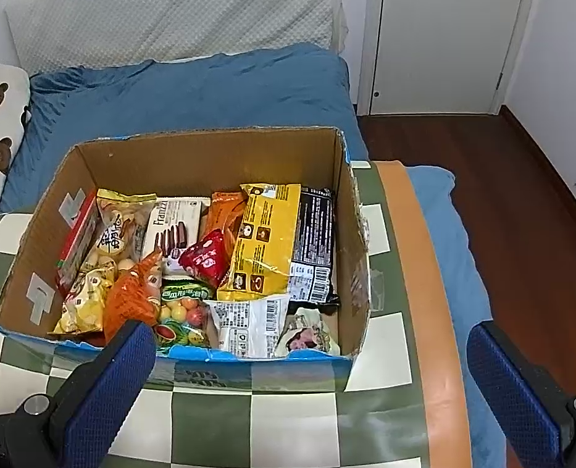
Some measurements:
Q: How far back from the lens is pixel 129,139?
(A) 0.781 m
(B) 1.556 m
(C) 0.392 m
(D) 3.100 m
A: C
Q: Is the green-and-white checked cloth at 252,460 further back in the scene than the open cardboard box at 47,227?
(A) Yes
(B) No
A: B
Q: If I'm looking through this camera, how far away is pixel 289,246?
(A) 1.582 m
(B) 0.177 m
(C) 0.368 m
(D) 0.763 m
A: C
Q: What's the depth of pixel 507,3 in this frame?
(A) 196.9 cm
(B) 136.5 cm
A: B
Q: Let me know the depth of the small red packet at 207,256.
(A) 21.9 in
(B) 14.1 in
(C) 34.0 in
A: B
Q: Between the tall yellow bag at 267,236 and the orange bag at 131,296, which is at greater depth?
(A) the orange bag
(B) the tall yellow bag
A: B
